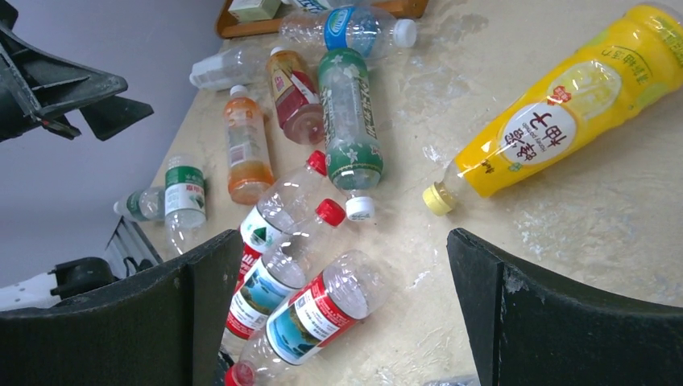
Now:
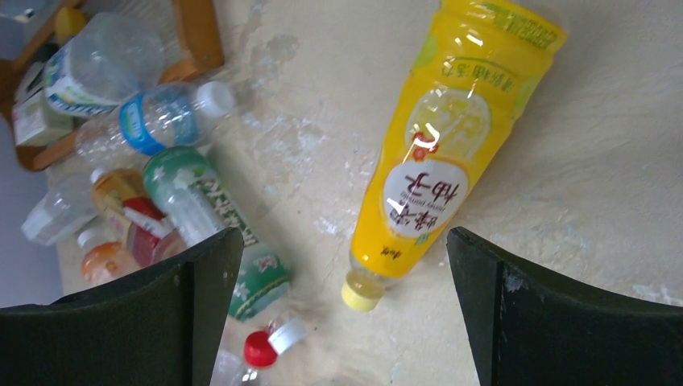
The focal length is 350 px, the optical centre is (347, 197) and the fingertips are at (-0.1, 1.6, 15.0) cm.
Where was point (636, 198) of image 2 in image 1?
out of view
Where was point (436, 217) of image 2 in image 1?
[536, 154]
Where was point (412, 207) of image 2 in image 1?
[525, 135]
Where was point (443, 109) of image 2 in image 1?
[589, 74]
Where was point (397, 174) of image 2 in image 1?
[528, 109]
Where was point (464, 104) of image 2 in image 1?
[605, 77]
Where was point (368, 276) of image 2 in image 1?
[453, 187]
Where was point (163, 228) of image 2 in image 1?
[313, 98]
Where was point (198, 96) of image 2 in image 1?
[397, 24]
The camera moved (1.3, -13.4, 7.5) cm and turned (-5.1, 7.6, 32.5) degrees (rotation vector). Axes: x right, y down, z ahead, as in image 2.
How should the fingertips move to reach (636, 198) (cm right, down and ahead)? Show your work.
Match in image 1: out of view, so can't triangulate
Depth by eye ≈ 19.2 cm
Right of the camera ≈ 16.2 cm
Down from the camera ≈ 0.0 cm
Offset = (right, down, depth) − fingertips = (16.2, 0.0, 19.2) − (-0.1, 1.6, 15.0) = (16.3, -1.6, 4.2) cm
Would closing now pinch that exact spot? no
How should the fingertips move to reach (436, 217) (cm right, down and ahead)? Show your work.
Match in image 1: (536, 154)
Lens distortion: small
With the camera's turn undone = (536, 154) rotated by (5.1, -7.6, -32.5) degrees = (428, 46)
Parallax in y = 46 − 217 = -171 px
Pixels from centre = 46 − 197 = -151 px
Depth = (focal length × move down − pixels from centre × move ahead) / parallax = (350 × (-13.4) − (-151) × 7.5) / (-171) = (-4690 − (-1132.5)) / (-171) = -3557.5 / (-171) = 20.8 cm
Right of the camera = (x − centre x) × depth / focal length = (436 − 347) × 20.8 / 350 = 5.3 cm
Down from the camera = (y − centre y) × depth / focal length = (217 − 197) × 20.8 / 350 = 1.2 cm
Offset = (right, down, depth) − fingertips = (5.3, 1.2, 20.8) − (-0.1, 1.6, 15.0) = (5.4, -0.4, 5.8) cm
Would closing now pinch that exact spot? no
